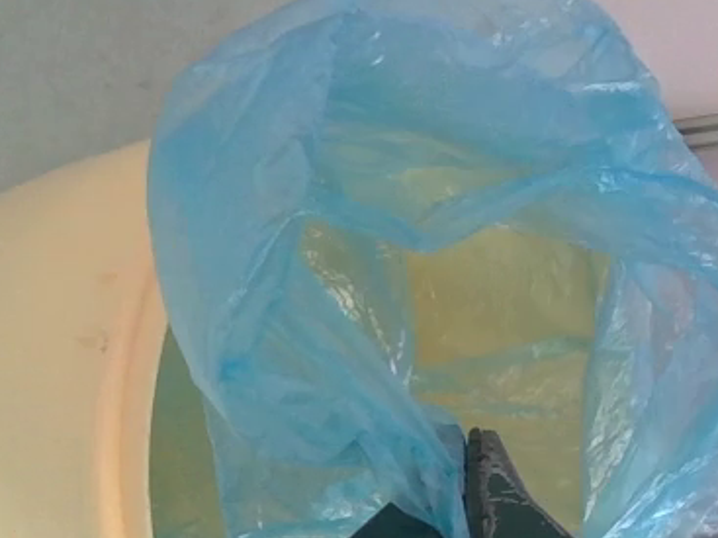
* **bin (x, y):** <14, 384>
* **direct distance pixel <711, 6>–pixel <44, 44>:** 52.4 cm
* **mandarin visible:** no
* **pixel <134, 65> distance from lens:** 47.8 cm
